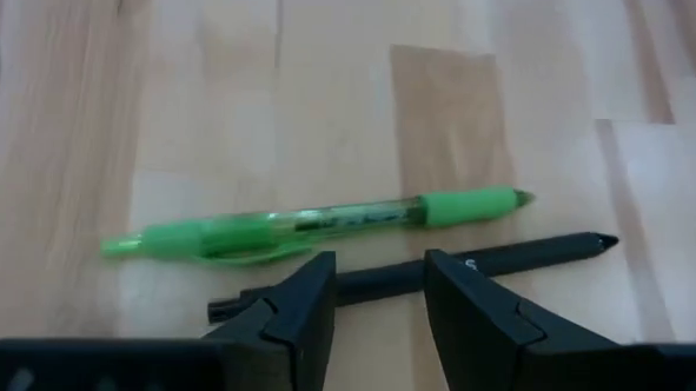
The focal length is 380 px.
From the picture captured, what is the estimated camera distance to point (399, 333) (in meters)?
0.121

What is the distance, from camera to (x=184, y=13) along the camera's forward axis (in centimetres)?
13.7

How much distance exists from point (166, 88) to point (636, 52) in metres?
0.205

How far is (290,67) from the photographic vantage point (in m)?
0.140

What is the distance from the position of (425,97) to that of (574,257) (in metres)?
0.080

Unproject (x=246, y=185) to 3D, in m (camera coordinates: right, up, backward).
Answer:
(-0.033, 0.003, -0.125)

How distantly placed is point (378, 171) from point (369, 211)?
0.017 meters

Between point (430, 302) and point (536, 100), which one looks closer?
point (430, 302)

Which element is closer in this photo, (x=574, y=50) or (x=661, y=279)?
(x=661, y=279)

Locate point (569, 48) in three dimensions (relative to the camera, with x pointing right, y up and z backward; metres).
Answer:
(0.099, 0.065, -0.170)

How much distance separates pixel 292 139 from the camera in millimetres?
132

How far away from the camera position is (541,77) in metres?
0.162

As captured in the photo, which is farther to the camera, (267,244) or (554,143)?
(554,143)

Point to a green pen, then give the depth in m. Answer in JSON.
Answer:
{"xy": [320, 223], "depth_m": 0.122}

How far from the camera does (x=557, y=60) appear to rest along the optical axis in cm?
16.7

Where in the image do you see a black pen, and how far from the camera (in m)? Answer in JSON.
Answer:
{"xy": [522, 252], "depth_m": 0.133}

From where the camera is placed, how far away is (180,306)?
11.1 centimetres

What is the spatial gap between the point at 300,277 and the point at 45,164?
0.295 feet

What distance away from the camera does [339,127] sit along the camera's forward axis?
13.7 cm
